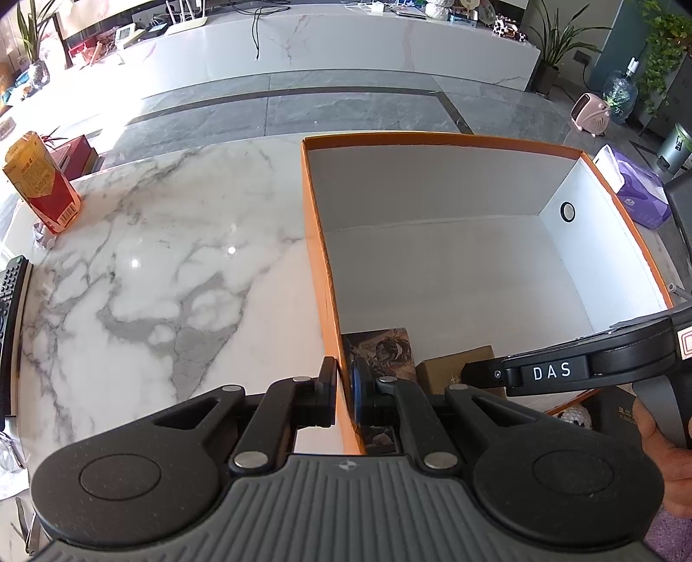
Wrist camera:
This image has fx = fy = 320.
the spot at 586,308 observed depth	263 millimeters.
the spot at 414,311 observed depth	254 millimeters.
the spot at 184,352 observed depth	228 millimeters.
